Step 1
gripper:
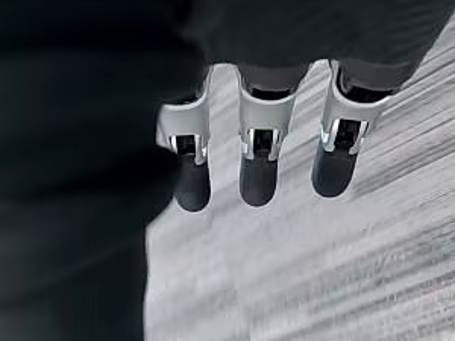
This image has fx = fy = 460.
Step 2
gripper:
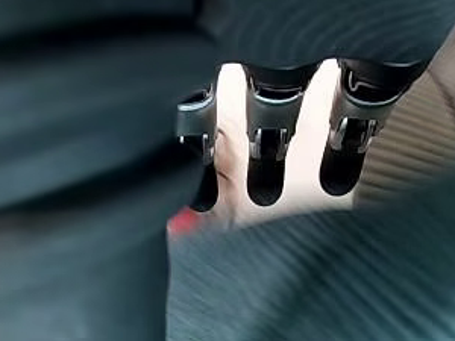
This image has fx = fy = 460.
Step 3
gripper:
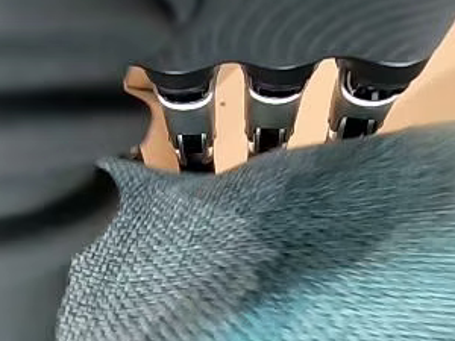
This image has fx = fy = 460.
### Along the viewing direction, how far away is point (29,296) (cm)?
5.9 cm.

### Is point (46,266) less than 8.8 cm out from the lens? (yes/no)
Yes.

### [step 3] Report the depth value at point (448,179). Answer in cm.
11.3 cm.

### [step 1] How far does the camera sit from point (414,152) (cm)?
60.5 cm.

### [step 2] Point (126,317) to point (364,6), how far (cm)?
6.3 cm.

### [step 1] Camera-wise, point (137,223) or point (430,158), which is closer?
Point (137,223).

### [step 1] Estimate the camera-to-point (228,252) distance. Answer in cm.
71.4 cm.

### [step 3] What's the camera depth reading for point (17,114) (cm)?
5.2 cm.

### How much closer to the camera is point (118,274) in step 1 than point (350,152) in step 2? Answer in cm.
10.4 cm.

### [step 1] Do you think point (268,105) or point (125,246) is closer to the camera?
Point (125,246).

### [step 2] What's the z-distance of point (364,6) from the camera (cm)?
8.0 cm.

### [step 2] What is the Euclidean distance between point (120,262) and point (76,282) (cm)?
0.7 cm.

